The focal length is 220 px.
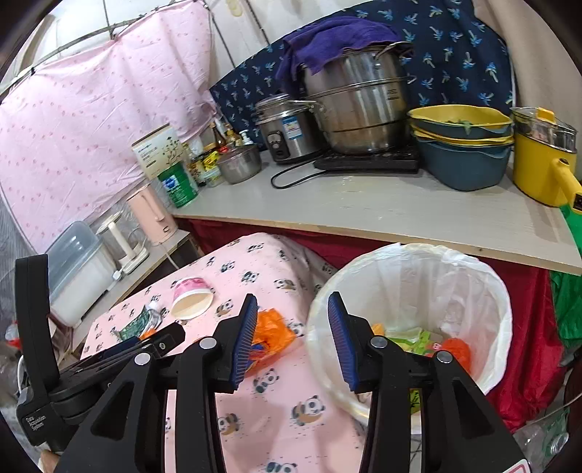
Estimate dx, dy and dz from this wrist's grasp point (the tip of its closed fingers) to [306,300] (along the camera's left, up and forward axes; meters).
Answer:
(-0.022, -0.054, 0.230)

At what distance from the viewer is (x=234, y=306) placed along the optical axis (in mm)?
361

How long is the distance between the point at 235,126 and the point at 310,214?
1060mm

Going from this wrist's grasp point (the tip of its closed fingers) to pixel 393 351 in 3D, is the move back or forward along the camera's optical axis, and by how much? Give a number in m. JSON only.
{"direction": "back", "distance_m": 0.058}

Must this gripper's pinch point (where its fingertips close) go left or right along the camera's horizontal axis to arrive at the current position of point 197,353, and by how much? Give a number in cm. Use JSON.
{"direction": "left", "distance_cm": 3.5}

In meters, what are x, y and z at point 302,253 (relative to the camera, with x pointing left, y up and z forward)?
(-0.024, -0.021, 0.560)

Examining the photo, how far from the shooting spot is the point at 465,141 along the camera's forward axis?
10.23 inches

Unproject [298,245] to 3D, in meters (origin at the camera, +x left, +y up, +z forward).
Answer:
(-0.016, -0.001, 0.562)

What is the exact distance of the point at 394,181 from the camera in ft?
1.478

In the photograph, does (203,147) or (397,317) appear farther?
(203,147)

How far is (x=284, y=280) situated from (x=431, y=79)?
2.702ft

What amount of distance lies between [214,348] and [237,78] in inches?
49.14

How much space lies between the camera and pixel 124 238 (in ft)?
2.292

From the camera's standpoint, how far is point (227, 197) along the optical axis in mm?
754

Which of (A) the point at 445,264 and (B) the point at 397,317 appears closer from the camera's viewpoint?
(A) the point at 445,264

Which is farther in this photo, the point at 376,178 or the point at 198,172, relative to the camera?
the point at 198,172

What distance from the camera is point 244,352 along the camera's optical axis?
0.086 m

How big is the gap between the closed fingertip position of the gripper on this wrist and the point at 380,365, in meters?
0.069

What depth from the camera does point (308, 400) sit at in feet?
0.647

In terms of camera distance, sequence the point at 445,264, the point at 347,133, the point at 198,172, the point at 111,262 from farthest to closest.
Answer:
the point at 198,172
the point at 111,262
the point at 347,133
the point at 445,264

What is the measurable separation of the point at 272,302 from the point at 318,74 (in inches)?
19.36

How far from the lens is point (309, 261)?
57.9 cm

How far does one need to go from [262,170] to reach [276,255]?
549mm

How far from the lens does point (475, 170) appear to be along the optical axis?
0.289 metres

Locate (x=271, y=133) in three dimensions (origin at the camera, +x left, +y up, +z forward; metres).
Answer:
(0.072, 0.387, 0.718)

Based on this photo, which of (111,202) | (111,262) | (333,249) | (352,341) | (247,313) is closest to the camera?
(352,341)

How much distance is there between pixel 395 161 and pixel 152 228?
901 millimetres
